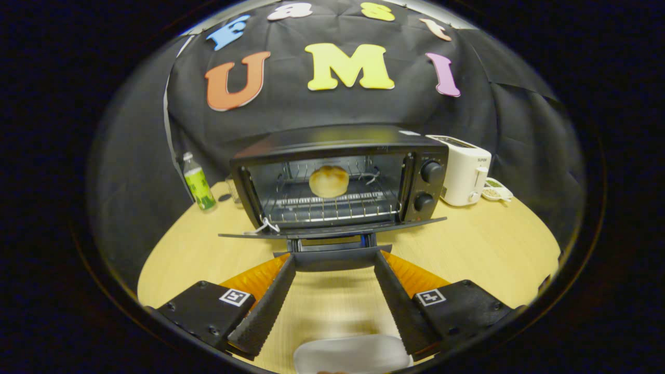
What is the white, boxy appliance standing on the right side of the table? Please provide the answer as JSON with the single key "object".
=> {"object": "toaster"}
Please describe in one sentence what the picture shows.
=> A gripper is positioned before a black oven holding a round, golden-brown item on a light wooden table, with other items on either side and colourful letters on a dark curtain behind.
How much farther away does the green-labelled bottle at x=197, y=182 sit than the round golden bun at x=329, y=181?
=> 4.7in.
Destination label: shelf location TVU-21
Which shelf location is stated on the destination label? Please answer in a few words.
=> TVU-21
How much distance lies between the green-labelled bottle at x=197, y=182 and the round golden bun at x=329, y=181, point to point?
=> 15.4in.
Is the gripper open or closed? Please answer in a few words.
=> The gripper is open.
